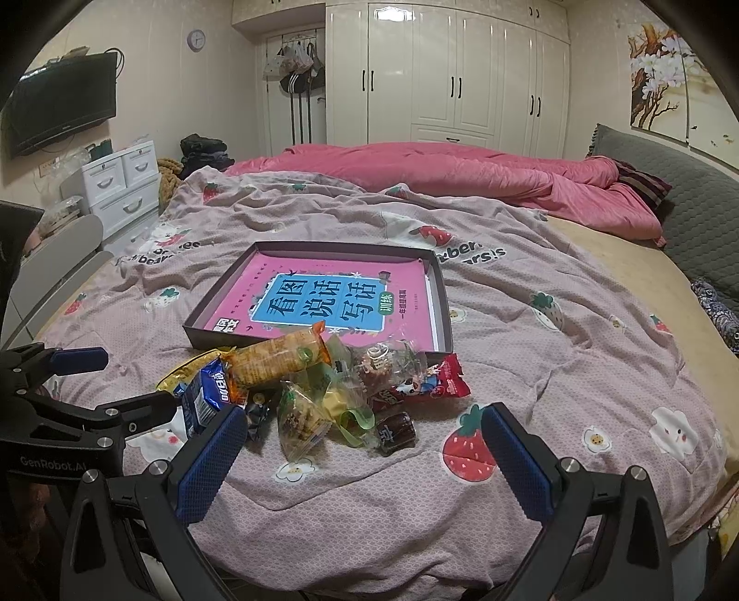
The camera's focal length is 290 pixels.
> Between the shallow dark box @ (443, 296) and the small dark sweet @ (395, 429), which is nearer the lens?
the small dark sweet
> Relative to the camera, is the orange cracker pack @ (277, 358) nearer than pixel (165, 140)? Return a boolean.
true
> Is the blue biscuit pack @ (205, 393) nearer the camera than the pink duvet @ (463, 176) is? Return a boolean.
true
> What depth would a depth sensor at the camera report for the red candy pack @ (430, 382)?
about 0.231 m
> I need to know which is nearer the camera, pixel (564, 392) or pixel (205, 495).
pixel (205, 495)
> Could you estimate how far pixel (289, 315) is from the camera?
about 0.345 m
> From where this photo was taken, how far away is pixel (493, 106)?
about 1.846 m
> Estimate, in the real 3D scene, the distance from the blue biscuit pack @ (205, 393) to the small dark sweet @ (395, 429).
about 0.161 m
